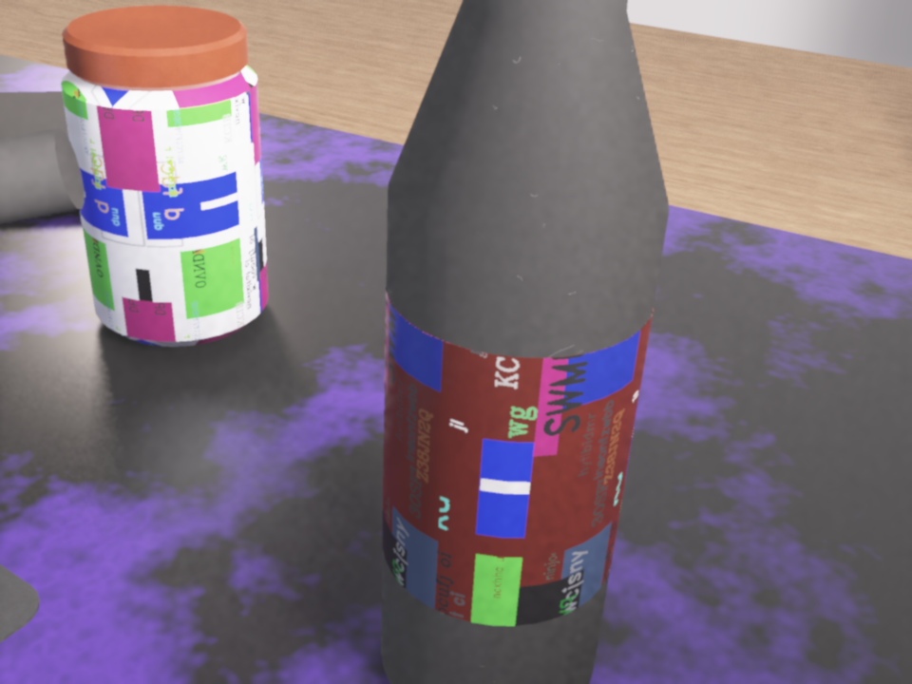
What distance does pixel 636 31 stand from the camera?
4573 millimetres

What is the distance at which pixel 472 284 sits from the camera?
0.667 ft

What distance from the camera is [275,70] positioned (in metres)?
3.84

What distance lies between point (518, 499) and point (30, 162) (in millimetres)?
152

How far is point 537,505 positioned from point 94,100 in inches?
9.28

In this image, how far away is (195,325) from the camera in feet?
1.36

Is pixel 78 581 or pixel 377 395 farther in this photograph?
pixel 377 395

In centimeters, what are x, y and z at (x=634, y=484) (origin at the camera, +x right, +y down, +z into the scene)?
(6.2, 4.9, 36.0)

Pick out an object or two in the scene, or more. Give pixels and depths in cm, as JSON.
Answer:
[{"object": "jar", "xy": [168, 171], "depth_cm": 37.9}]

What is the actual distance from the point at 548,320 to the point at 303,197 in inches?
14.75

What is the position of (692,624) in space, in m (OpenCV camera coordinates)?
(0.069, 0.083, 0.305)

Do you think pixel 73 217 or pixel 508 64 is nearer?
pixel 508 64

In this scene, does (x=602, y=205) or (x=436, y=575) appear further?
(x=436, y=575)

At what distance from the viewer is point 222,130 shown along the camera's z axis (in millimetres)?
383

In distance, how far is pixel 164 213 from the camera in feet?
1.27

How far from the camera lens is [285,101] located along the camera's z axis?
3546mm

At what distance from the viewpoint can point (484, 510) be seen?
230 millimetres
